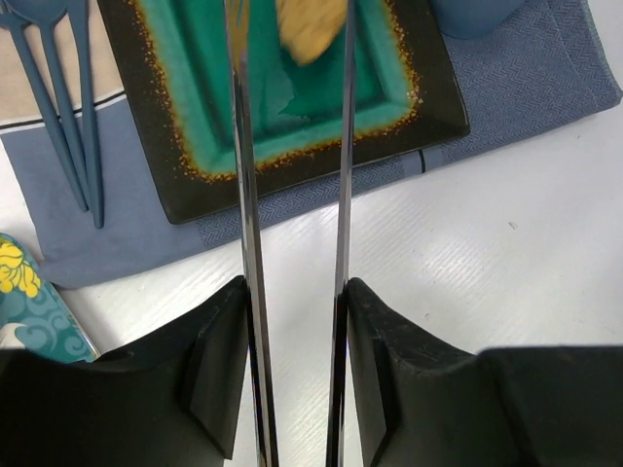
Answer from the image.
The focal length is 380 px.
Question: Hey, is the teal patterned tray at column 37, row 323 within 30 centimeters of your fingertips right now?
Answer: yes

